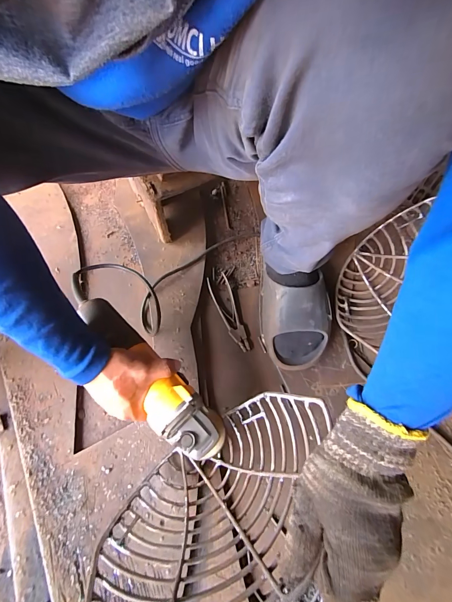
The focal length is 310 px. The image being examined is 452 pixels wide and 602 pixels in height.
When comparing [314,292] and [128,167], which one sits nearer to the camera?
[128,167]

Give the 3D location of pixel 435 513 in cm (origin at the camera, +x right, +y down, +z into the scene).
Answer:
(28.7, 29.1, 41.9)

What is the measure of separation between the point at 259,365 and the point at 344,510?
0.29 meters

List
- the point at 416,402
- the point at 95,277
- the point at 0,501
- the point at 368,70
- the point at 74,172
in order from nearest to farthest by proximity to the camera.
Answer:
the point at 368,70 → the point at 416,402 → the point at 74,172 → the point at 0,501 → the point at 95,277

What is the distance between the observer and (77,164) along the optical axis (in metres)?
0.39

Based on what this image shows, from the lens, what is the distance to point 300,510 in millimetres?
270

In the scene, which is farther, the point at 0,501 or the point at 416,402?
the point at 0,501

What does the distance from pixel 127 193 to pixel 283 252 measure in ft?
1.42

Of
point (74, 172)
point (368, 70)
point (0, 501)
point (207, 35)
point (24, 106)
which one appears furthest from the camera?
point (0, 501)

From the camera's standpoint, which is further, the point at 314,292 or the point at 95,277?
the point at 95,277

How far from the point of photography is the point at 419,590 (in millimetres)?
379

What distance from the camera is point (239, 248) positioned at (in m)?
0.66

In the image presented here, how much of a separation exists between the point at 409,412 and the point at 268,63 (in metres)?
0.26

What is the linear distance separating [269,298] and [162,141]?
0.28m

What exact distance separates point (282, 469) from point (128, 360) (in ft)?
0.75

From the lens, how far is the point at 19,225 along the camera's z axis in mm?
316

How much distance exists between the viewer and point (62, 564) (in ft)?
1.29

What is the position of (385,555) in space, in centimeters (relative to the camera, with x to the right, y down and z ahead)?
(12.2, 19.6, 23.5)

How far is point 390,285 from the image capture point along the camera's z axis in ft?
1.88

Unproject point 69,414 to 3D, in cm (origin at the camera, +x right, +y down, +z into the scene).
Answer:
(-24.8, 18.0, 48.4)

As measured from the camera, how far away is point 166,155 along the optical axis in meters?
0.41

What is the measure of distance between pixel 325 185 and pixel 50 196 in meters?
0.69

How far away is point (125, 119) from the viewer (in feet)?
1.14
